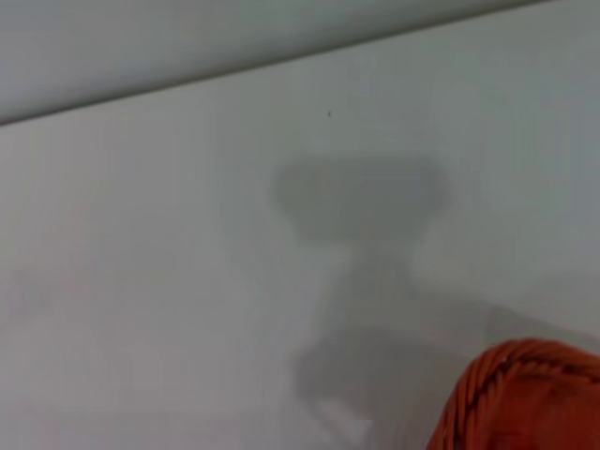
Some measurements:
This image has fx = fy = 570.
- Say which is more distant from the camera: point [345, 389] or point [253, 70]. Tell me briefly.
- Point [253, 70] sits farther back.
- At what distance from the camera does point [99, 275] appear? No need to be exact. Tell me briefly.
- It's about 35 cm away.
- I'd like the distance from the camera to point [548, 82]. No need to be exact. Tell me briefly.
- Approximately 36 cm.
